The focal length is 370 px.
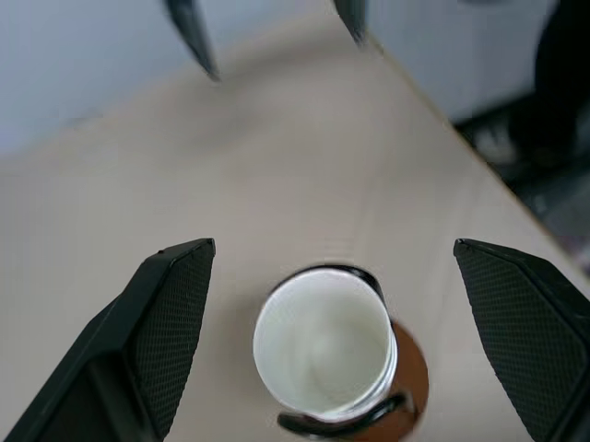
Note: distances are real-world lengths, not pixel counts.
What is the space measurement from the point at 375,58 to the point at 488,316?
0.456 m

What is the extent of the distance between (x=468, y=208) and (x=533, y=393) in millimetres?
289

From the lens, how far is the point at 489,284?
0.286 feet

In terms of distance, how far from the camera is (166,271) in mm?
73

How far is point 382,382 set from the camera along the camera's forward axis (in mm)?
195

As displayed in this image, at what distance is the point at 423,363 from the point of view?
27.2 cm

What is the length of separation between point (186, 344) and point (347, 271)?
5.75 inches

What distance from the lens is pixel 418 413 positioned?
10.09 inches

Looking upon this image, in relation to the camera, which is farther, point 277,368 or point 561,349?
point 277,368

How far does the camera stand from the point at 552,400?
0.065 m

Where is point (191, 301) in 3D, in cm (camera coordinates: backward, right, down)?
(-8.6, -2.4, 1.9)

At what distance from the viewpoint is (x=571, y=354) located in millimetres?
60

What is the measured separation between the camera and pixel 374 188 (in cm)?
37.3

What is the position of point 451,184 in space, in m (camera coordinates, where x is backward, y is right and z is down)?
(-0.350, 0.152, -0.037)

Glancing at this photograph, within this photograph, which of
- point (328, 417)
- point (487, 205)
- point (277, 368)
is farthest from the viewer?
point (487, 205)

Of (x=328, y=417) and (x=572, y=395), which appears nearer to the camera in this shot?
(x=572, y=395)

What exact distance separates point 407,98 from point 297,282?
301 mm

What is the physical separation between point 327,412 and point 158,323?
143 millimetres

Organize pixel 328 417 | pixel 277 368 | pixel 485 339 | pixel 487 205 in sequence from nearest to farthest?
pixel 485 339, pixel 328 417, pixel 277 368, pixel 487 205

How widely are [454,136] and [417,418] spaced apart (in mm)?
272

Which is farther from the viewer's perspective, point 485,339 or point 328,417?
point 328,417

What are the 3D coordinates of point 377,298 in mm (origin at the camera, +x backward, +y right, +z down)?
(-213, 49, 44)

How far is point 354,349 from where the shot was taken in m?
0.257
